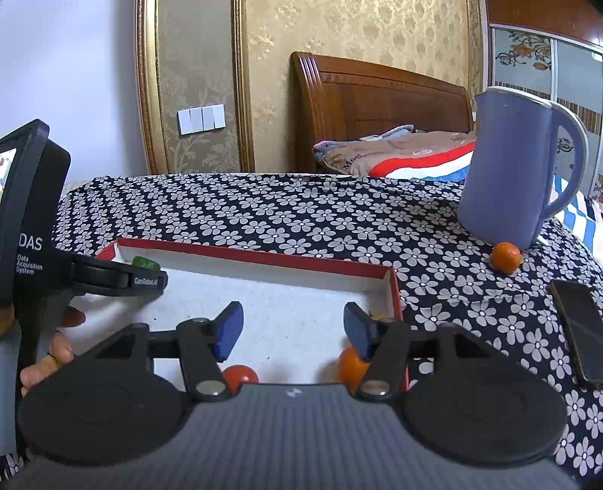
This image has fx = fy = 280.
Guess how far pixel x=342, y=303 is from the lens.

10.1 in, roughly.

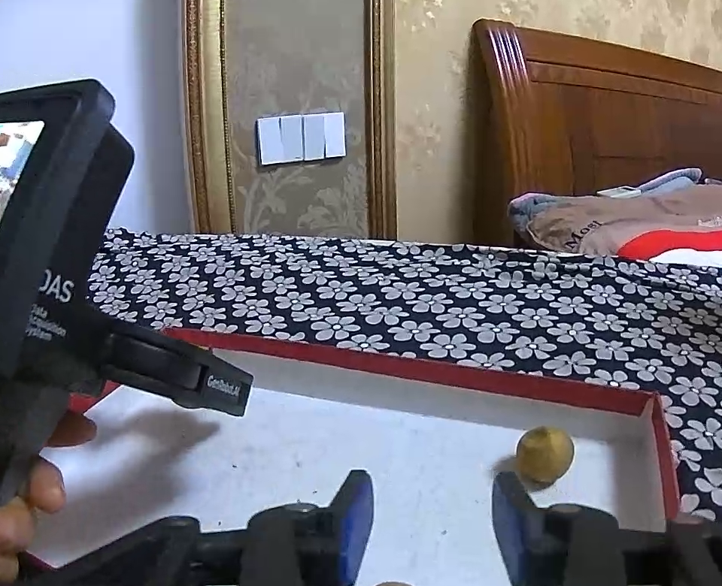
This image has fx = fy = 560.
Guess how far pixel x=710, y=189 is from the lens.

51.2 in, roughly.

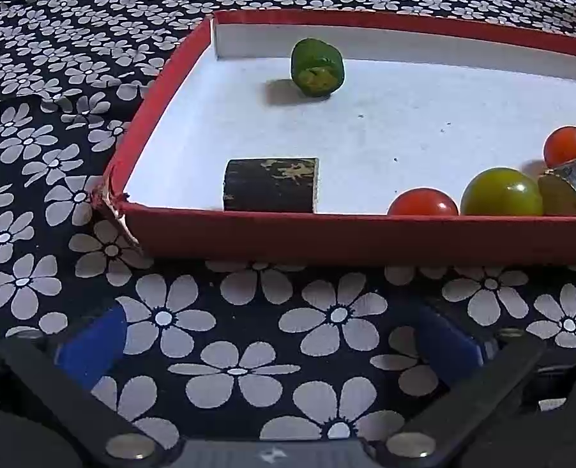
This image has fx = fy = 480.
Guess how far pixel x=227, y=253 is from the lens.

6.9 in, roughly.

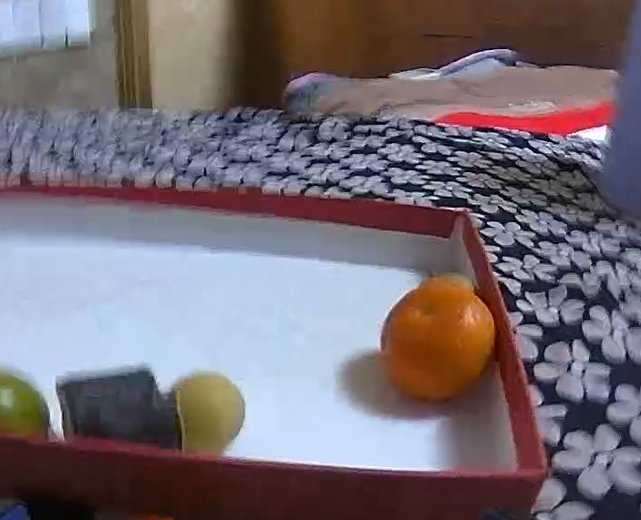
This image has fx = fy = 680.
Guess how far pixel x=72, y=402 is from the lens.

7.4 in, roughly.

